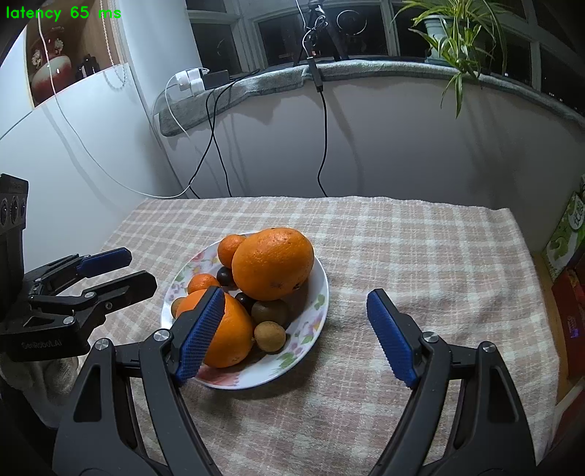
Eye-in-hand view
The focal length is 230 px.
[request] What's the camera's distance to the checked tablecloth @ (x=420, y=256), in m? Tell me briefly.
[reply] It's roughly 0.231 m from the lens.
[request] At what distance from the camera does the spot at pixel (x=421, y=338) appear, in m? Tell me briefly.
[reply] That's 0.070 m.
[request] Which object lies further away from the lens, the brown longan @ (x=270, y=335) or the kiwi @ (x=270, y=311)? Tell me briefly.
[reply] The kiwi is farther.
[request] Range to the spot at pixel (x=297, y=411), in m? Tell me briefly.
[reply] 0.141 m.
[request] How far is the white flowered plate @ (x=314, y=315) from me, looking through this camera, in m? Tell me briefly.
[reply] Roughly 0.182 m from the viewpoint.
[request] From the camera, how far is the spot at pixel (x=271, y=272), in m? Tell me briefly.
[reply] It's 0.168 m away.
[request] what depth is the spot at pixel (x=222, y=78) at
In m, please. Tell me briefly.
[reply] The spot at pixel (x=222, y=78) sits about 0.430 m away.
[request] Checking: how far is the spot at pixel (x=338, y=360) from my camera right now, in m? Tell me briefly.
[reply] Depth: 0.171 m.
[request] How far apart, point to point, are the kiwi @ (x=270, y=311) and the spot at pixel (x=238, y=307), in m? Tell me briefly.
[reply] 0.030 m
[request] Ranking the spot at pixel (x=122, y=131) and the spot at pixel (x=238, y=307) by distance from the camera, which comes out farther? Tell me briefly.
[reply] The spot at pixel (x=122, y=131) is the farther one.
